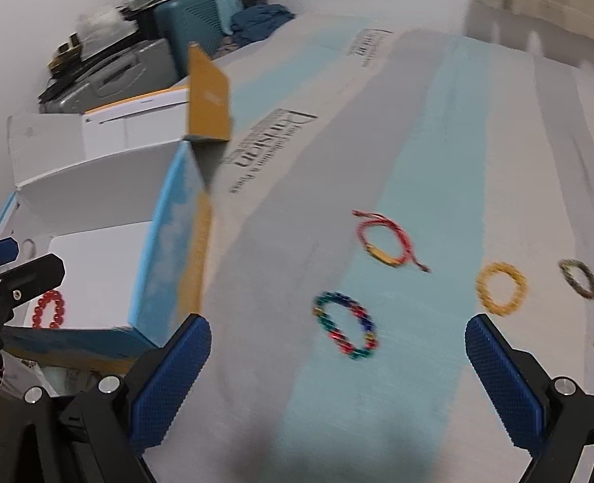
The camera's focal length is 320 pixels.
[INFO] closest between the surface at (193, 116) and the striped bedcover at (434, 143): surface at (193, 116)
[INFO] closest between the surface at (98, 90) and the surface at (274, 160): surface at (274, 160)
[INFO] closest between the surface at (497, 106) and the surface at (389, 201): surface at (389, 201)
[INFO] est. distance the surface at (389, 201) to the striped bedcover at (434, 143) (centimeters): 18.0
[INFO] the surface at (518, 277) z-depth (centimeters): 29.6
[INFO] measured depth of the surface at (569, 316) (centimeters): 25.1
